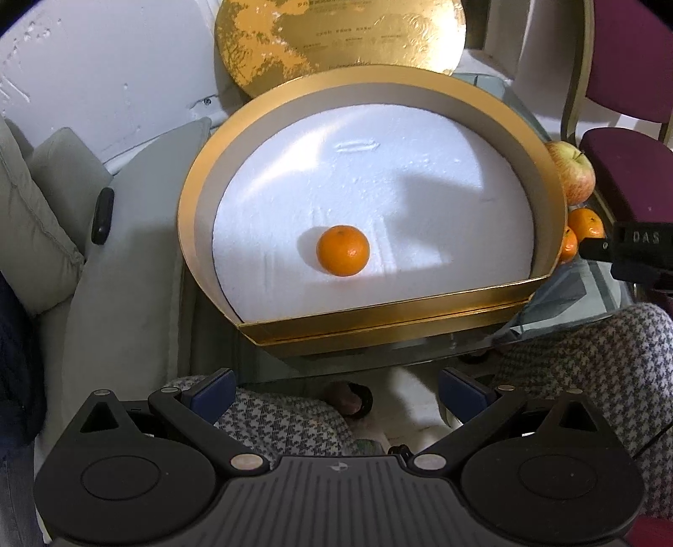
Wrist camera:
I need to know which is nearer the camera, the point at <535, 308> or the point at <372, 49>.
the point at <535, 308>
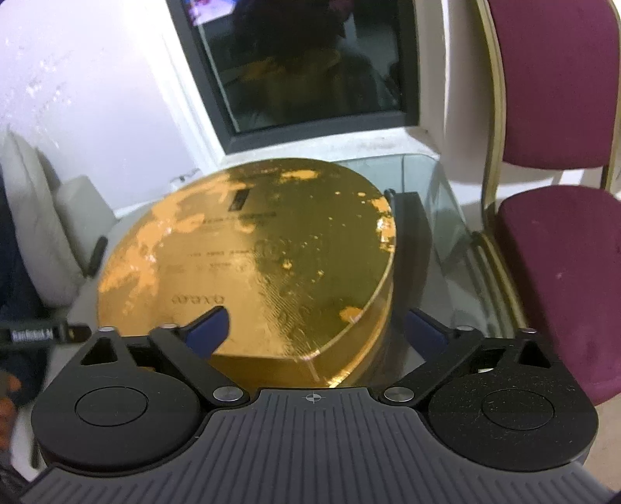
I need to know which is nearer the camera, the point at <163, 154> or the point at <520, 144>.
the point at <520, 144>
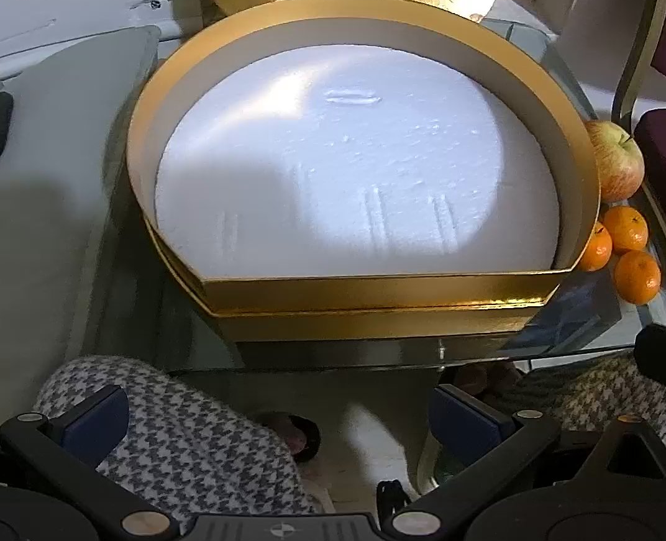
I need to know which is nearer the camera, the point at <84, 241> or the point at <218, 471>.
the point at <218, 471>
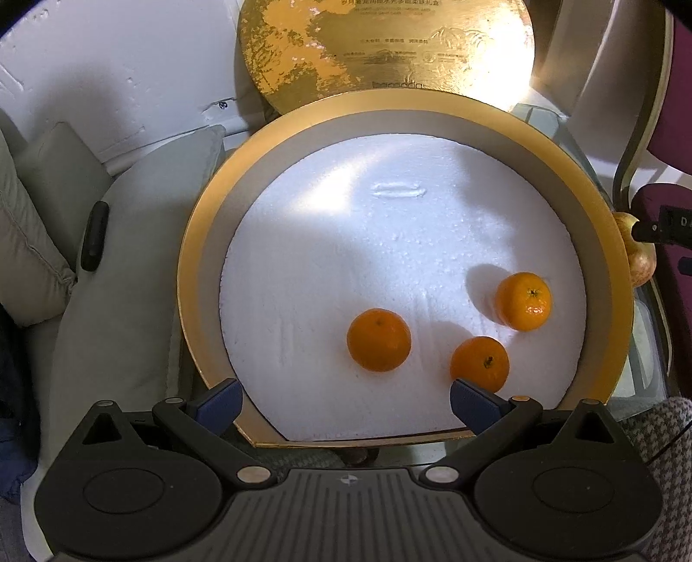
I need to know which is nearer the camera, the point at <527, 274> or the point at <403, 167>.
the point at <527, 274>
